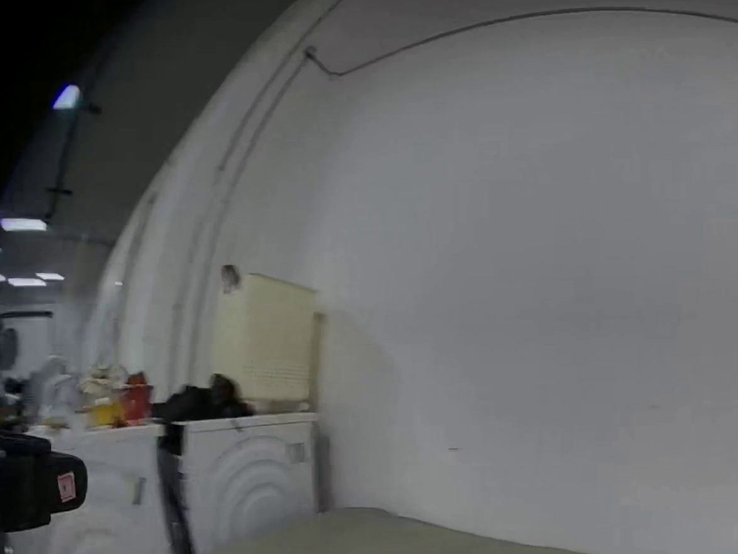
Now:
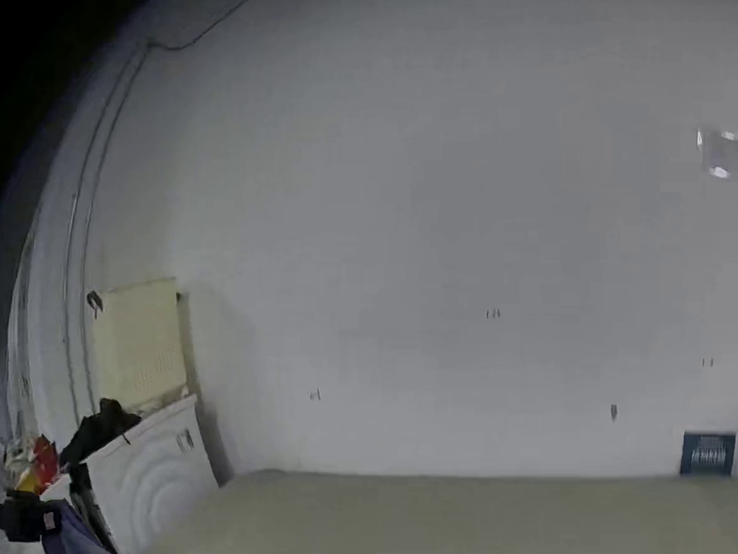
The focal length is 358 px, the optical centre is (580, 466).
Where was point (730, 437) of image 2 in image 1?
out of view
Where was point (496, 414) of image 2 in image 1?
[646, 500]
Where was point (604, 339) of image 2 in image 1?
out of view
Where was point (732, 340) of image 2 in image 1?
out of view
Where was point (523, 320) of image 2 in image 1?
[685, 415]
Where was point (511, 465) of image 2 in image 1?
[651, 551]
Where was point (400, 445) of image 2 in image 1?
[540, 516]
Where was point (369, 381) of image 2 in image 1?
[522, 447]
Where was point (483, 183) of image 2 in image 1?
[659, 286]
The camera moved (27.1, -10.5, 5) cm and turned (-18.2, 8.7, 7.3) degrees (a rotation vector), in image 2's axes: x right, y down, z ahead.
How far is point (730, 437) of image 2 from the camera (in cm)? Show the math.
In image 1: out of view, so can't triangulate
Depth ≈ 106.9 cm
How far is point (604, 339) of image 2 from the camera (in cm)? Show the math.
In image 1: out of view, so can't triangulate
Depth ≈ 93.5 cm
